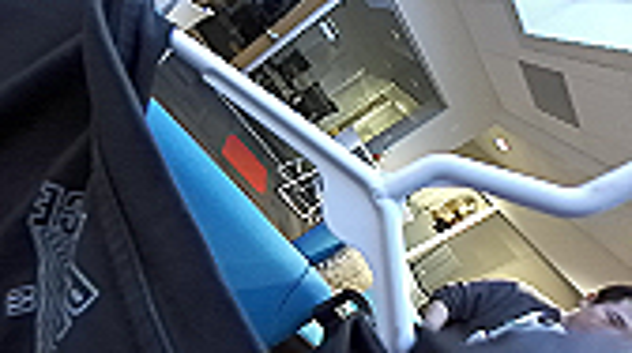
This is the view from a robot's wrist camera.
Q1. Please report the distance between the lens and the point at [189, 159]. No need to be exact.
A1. 39 inches

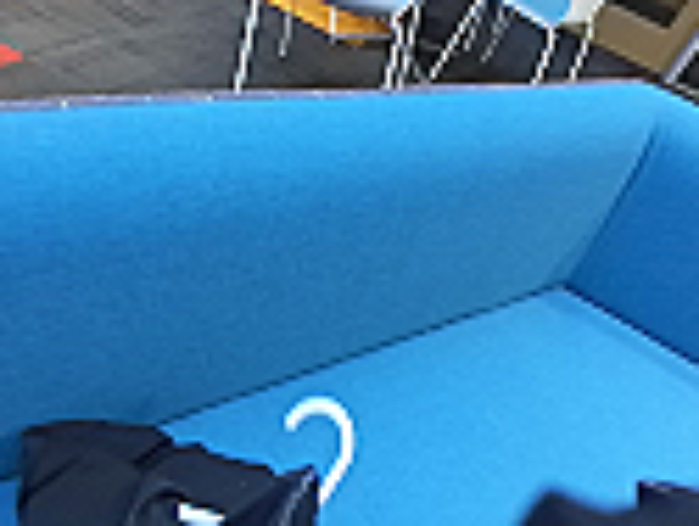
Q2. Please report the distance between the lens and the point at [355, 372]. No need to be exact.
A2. 26 inches

